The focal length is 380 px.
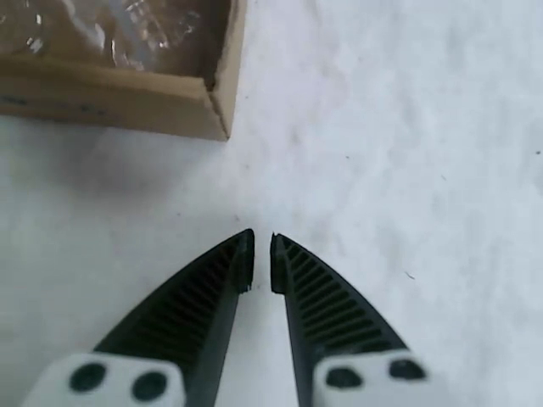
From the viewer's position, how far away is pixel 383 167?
172 millimetres

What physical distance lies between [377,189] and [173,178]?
89 mm

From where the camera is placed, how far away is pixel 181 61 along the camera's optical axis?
15.0 cm

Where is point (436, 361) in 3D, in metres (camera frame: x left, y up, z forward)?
(-0.066, -0.068, 0.164)

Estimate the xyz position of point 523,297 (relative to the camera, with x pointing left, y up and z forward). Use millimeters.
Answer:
(-107, -41, 169)

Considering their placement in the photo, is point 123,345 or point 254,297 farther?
point 254,297

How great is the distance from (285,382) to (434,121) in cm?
13.3

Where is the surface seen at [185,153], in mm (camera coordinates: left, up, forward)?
(42, 22, 165)

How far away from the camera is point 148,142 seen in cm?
16.4

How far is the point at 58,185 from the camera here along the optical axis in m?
0.16

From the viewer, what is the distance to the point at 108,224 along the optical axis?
0.16 metres

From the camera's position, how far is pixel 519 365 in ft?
0.55

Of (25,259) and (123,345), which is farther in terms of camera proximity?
(25,259)

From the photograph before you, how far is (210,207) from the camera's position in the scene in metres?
0.16

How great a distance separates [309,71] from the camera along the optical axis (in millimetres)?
173

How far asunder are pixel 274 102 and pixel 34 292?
0.13m

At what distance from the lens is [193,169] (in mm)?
165

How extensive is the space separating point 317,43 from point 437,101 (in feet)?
0.20

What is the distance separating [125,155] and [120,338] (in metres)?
0.10

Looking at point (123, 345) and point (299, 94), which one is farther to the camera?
point (299, 94)

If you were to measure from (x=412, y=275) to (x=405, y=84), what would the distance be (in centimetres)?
8.7
